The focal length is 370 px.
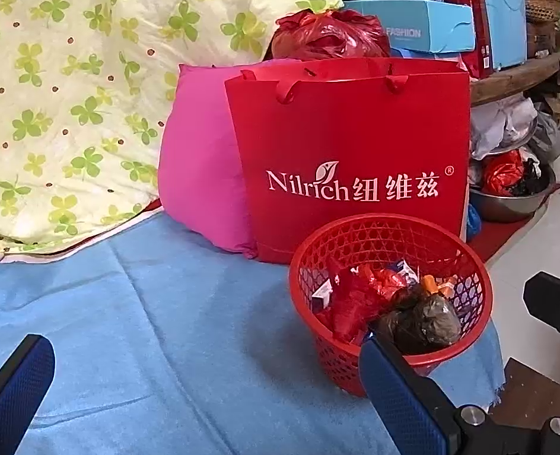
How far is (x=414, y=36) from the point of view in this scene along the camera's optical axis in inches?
24.62

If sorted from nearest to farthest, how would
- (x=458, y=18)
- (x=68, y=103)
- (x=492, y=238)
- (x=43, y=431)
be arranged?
(x=43, y=431)
(x=458, y=18)
(x=68, y=103)
(x=492, y=238)

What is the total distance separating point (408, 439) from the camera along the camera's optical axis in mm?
79

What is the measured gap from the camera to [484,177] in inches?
48.27

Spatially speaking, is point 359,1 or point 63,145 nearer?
point 359,1

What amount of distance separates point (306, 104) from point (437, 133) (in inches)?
6.78

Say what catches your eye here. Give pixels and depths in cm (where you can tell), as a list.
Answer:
- clover-print quilt [63,64]: 87.6 cm
- light blue towel [158,361]: 47.8 cm
- dark knotted plastic bag [425,323]: 32.0 cm
- red Nilrich paper bag [353,159]: 45.7 cm
- pink cushion [199,165]: 66.3 cm
- red mesh basket [347,361]

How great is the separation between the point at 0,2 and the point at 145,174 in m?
0.754

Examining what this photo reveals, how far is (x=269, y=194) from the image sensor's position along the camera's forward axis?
0.554 metres

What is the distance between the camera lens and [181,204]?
2.429 ft

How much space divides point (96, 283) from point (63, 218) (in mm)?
338

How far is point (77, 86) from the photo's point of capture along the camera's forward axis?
36.24 inches

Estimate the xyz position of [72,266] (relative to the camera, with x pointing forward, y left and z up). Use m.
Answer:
(0.743, 0.477, -0.092)

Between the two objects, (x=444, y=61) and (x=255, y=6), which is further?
(x=255, y=6)

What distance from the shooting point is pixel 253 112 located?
479 millimetres

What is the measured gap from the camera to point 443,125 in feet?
1.374

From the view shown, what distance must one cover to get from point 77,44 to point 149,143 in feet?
1.315

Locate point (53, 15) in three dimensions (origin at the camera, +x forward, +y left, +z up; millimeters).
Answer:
(808, 646, 664)
